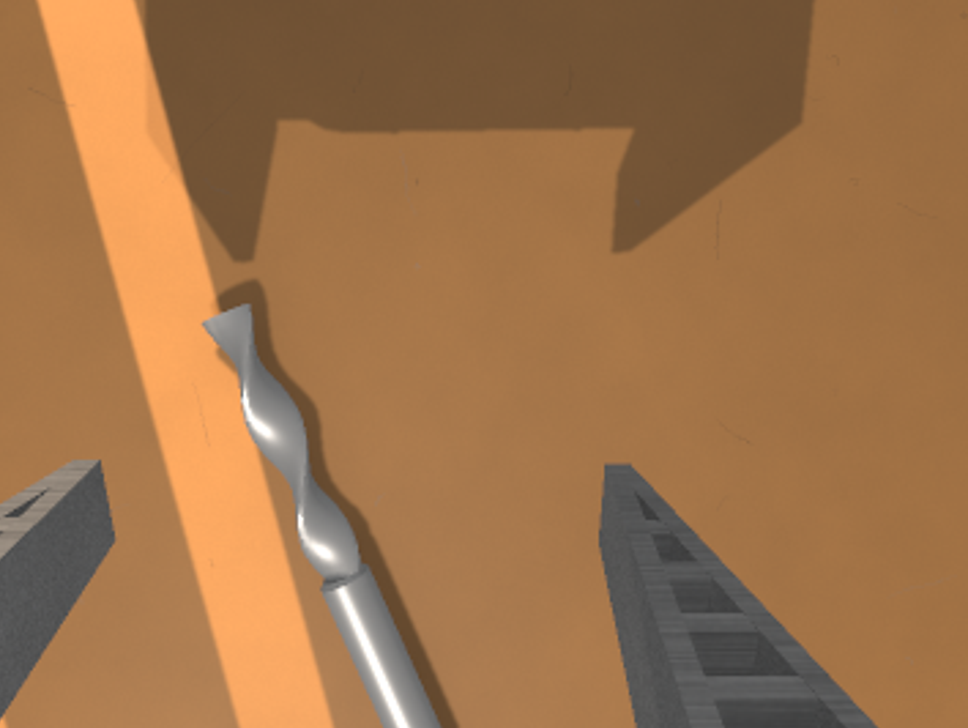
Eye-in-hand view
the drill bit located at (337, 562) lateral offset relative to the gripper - left by 14 millimeters
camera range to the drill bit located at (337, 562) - 179 millimeters
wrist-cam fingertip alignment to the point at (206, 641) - left by 47 millimeters and down by 67 millimeters
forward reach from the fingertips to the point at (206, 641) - 45 millimeters
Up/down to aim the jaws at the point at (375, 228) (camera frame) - up
